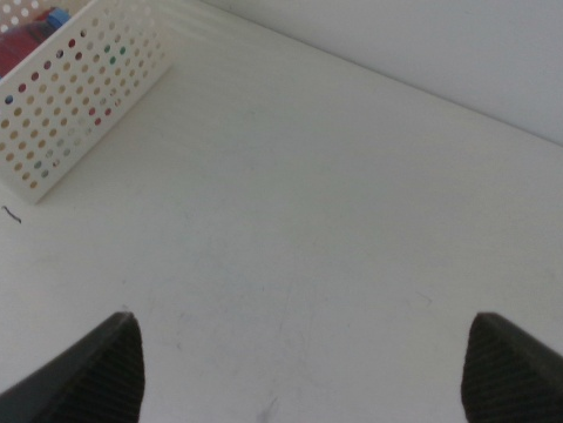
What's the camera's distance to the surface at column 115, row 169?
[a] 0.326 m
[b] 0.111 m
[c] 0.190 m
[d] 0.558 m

d

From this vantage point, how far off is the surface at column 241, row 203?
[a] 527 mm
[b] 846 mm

a

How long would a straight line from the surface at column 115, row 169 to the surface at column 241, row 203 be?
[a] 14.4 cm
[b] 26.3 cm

a

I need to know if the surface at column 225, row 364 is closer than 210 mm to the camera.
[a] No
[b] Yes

a

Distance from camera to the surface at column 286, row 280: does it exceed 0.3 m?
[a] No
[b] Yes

b

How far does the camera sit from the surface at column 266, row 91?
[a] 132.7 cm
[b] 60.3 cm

b

